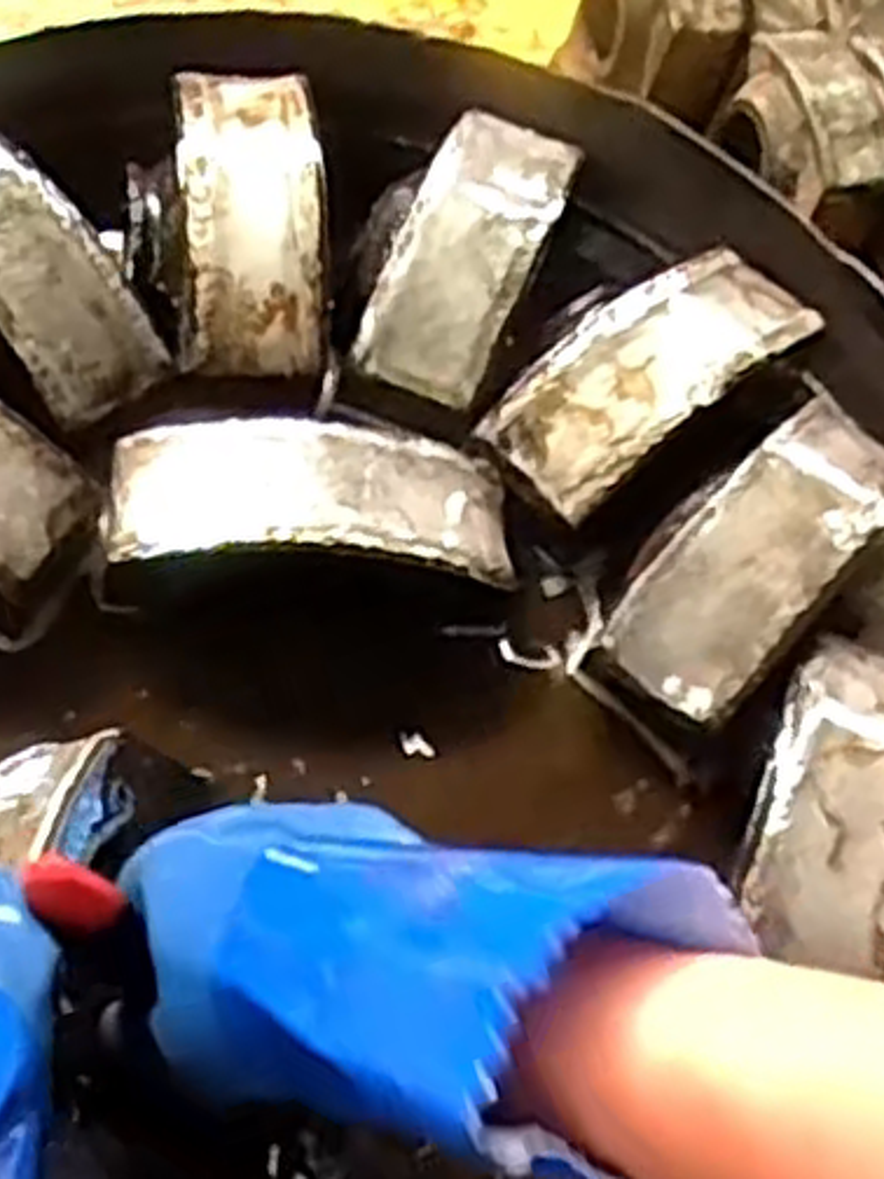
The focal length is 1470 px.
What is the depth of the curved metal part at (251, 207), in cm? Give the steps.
Opposite edges: (251, 76), (249, 377)
True span ≈ 13.2 cm
Apparent span = sqrt((251 - 249)^2 + (377 - 76)^2) = 301 px
Distance = focal length * true span / apparent span = 1470 * 13.2 / 301 = 64.5 cm
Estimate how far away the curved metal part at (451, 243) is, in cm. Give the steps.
Opposite edges: (523, 127), (400, 389)
True span ≈ 12.9 cm
Apparent span = sqrt((523 - 400)^2 + (389 - 127)^2) = 289 px
Distance = focal length * true span / apparent span = 1470 * 12.9 / 289 = 65.6 cm
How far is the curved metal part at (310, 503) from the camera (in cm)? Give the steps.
Opposite edges: (108, 487), (501, 513)
True span ≈ 15.5 cm
Apparent span = sqrt((501 - 108)^2 + (513 - 487)^2) = 394 px
Distance = focal length * true span / apparent span = 1470 * 15.5 / 394 = 57.8 cm
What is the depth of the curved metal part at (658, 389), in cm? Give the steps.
Opposite edges: (515, 475), (764, 276)
True span ≈ 13.6 cm
Apparent span = sqrt((764 - 515)^2 + (475 - 276)^2) = 319 px
Distance = focal length * true span / apparent span = 1470 * 13.6 / 319 = 62.7 cm
